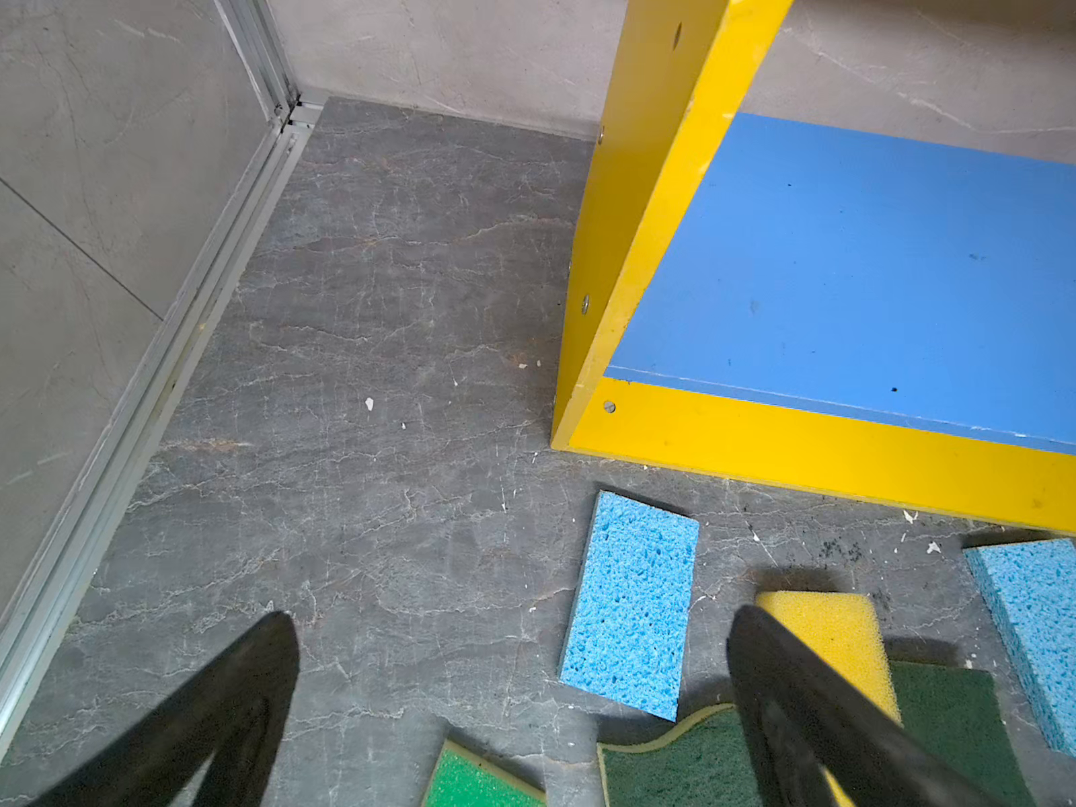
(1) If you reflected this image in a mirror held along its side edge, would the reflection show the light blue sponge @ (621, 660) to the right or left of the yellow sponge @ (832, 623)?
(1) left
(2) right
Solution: (2) right
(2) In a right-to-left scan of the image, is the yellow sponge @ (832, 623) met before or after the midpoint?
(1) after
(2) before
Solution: (2) before
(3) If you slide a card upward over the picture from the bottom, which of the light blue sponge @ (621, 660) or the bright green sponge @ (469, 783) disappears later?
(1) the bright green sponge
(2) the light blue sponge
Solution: (2) the light blue sponge
